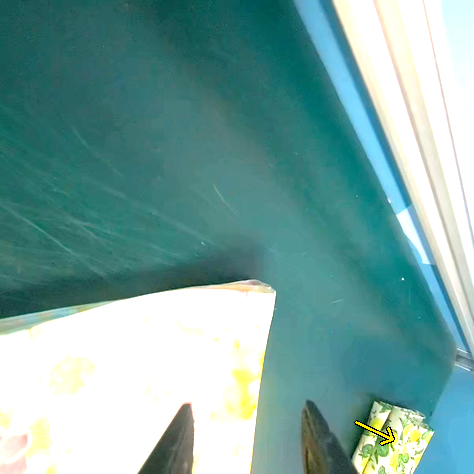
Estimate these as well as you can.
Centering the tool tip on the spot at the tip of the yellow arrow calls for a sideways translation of 0.211 m to the right.
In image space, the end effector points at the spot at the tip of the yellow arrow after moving down.
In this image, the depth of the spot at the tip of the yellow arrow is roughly 0.384 m.
